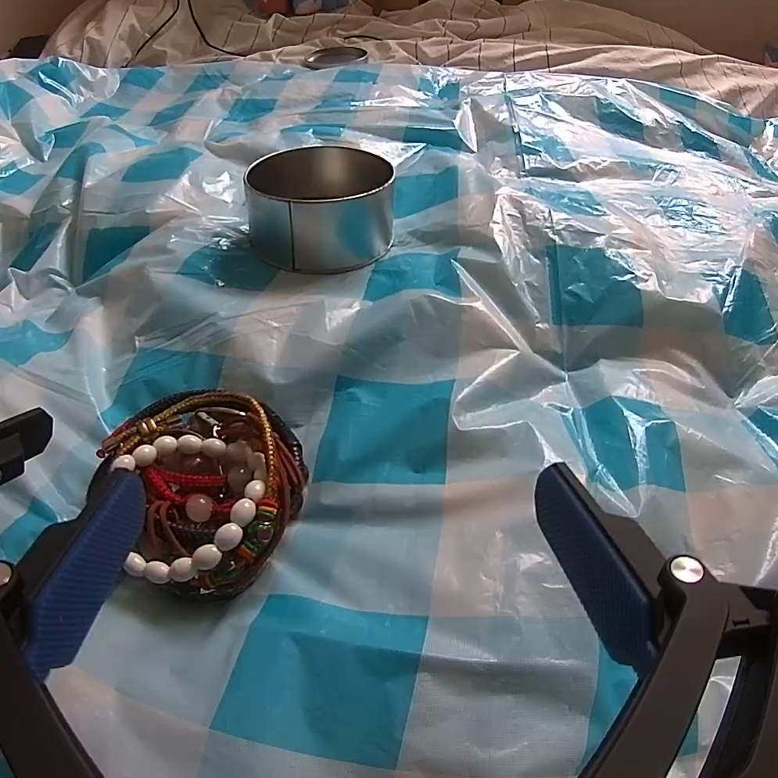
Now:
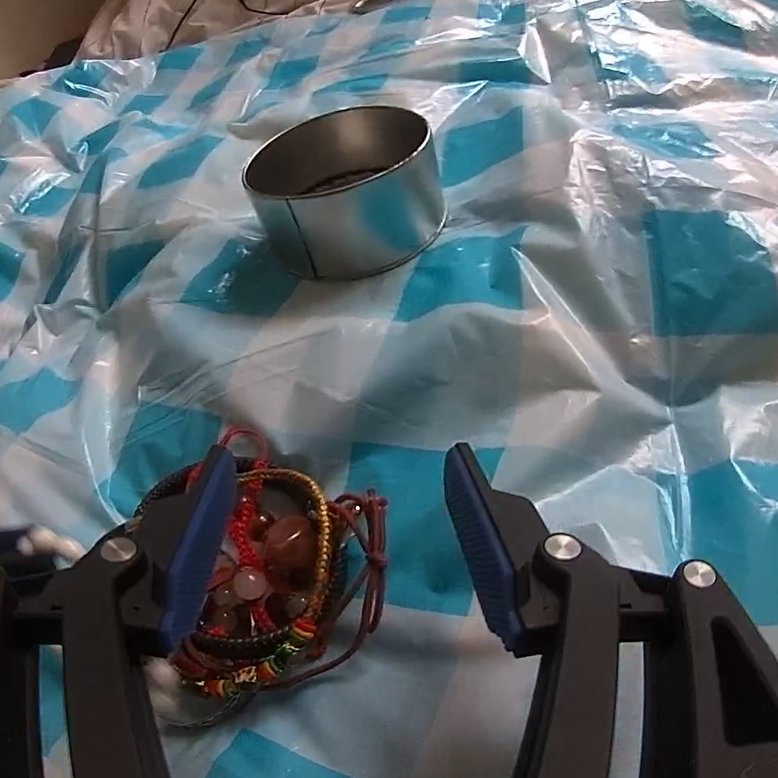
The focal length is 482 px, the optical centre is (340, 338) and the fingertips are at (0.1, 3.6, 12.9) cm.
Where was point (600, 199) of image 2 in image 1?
[515, 235]
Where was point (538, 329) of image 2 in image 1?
[474, 309]
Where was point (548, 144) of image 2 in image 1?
[477, 195]
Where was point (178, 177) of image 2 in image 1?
[163, 177]
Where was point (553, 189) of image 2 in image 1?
[482, 225]
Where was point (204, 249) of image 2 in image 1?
[195, 237]
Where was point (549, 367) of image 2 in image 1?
[482, 334]
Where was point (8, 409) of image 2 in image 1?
out of view
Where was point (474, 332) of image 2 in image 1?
[429, 307]
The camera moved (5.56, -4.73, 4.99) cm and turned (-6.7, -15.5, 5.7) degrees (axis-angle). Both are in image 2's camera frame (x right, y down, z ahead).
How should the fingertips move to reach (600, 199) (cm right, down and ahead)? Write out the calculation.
In image 1: (515, 235)
Lens distortion: too large to triangulate
Depth ≈ 18.1 cm
Right of the camera ≈ 11.3 cm
Down from the camera ≈ -6.0 cm
From the fingertips = (right, down, depth) - fingertips = (11.3, -6.0, 18.1) - (0.1, 3.6, 12.9) = (11.2, -9.6, 5.2) cm
Is that point where the fingertips would close? no
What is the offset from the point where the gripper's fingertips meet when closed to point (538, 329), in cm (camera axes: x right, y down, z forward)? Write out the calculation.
In image 1: (474, 309)
Lens distortion: small
Corrected for the turn = (474, 309) rotated by (6.7, 15.5, -5.7) degrees = (626, 222)
Shift in y = 222 - 329 = -107 px
Pixels from centre = 222 - 338 = -116 px
Depth = (focal length * move down - pixels from centre * move ahead) / shift = (482 * (-4.73) - (-116) * 4.99) / (-107) = (-2279.86 - (-578.84)) / (-107) = -1701.02 / (-107) = 15.9 cm
Right of the camera ≈ 6.9 cm
Down from the camera ≈ -0.3 cm
From the fingertips = (right, down, depth) - fingertips = (6.9, -0.3, 15.9) - (0.1, 3.6, 12.9) = (6.8, -3.9, 3.0) cm
Is that point where the fingertips would close? no
